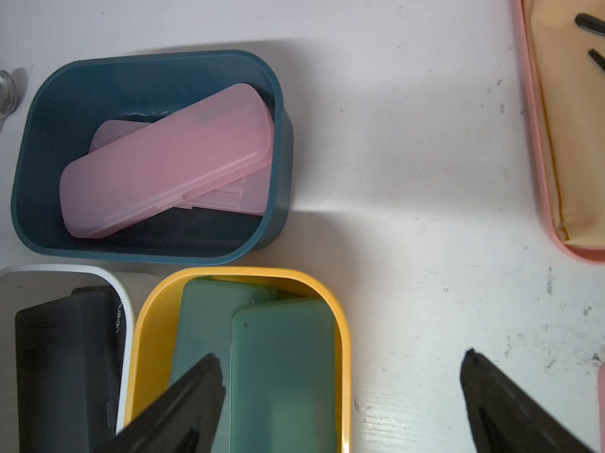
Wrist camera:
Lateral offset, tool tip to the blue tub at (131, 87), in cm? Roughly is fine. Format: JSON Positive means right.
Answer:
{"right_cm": -22}
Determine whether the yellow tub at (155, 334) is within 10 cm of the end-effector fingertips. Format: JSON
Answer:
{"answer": false}
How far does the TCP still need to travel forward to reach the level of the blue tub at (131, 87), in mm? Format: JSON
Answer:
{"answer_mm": 234}
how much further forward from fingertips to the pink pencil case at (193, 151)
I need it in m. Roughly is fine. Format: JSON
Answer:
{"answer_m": 0.17}
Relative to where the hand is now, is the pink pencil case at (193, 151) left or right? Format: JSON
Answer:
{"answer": "left"}
